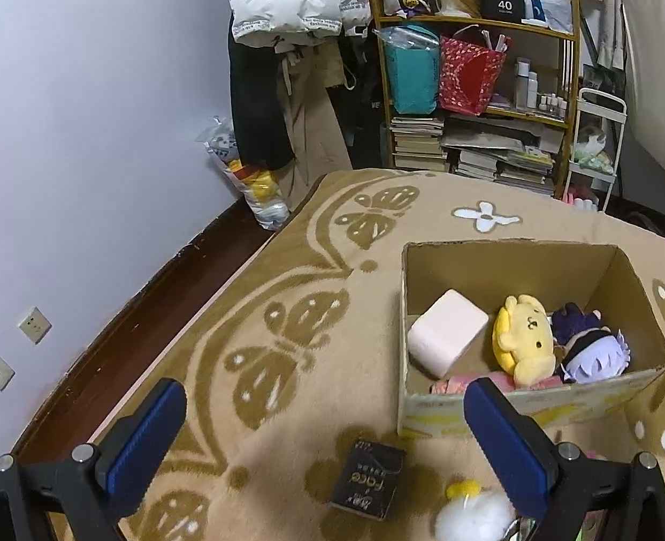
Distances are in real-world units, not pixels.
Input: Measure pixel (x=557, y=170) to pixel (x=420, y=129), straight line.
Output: 54.7 centimeters.
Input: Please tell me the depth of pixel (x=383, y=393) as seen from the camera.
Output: 30.1 centimeters.
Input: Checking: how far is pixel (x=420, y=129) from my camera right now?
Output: 107.3 centimeters.
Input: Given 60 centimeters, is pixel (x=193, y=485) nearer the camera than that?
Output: Yes.
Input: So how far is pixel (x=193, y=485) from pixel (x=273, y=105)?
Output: 105.9 centimeters.
